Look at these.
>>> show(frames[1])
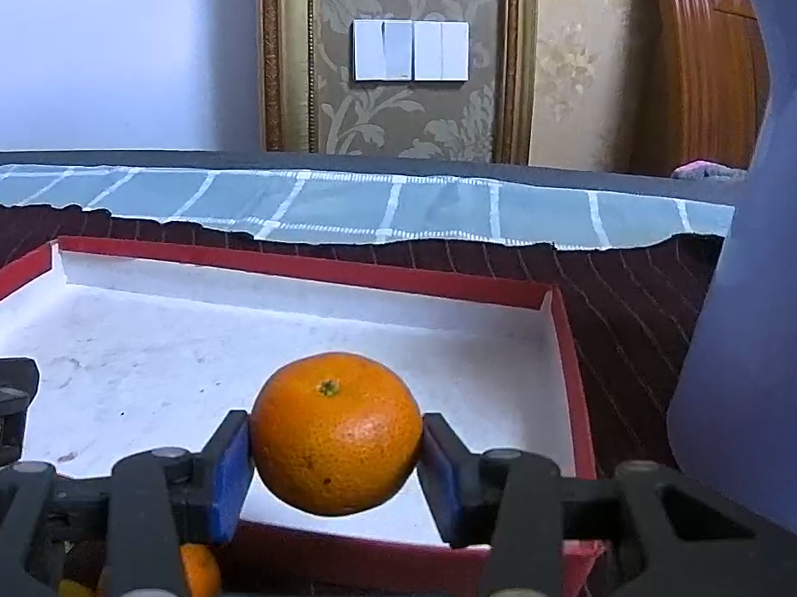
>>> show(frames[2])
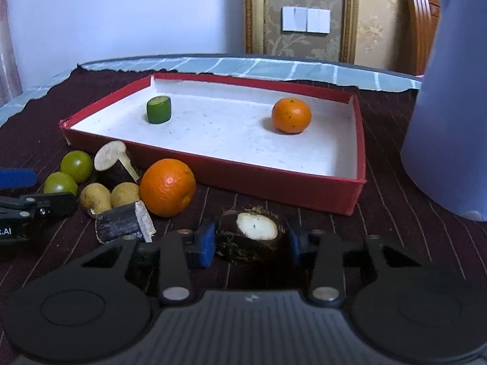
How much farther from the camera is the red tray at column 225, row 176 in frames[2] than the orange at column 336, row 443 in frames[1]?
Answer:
7.1 centimeters
